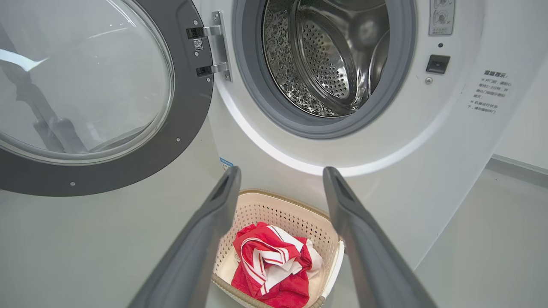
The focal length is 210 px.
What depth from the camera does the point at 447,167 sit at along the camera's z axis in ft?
0.91

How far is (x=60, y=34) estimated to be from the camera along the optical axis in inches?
10.91

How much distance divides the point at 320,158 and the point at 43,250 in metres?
0.82

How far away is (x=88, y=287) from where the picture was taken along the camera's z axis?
0.49 metres

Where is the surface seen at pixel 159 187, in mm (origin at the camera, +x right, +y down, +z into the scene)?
(-425, 66, 779)

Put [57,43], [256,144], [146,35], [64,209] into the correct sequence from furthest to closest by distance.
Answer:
[64,209] > [256,144] > [146,35] > [57,43]

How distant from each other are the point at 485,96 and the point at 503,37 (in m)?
0.06

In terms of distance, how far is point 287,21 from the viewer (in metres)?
0.65

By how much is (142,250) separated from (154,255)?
0.05 metres

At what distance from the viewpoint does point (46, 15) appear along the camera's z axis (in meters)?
0.26

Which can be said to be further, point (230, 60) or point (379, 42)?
point (379, 42)

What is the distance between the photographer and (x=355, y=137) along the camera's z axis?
357 millimetres

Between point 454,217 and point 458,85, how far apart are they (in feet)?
1.72

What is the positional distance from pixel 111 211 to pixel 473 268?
103.2 cm

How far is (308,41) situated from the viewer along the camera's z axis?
680 millimetres

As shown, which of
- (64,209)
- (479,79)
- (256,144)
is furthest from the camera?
(64,209)

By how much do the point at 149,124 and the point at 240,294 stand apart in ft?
1.15

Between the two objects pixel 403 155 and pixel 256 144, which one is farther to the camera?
pixel 256 144

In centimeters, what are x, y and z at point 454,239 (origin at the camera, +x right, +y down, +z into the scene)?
(47.3, 18.3, 53.2)

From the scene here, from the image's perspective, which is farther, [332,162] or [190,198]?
[190,198]

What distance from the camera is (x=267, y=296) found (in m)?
0.41

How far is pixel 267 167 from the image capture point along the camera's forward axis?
1.649 feet

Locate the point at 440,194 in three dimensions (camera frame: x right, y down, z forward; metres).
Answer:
(0.244, 0.035, 0.301)
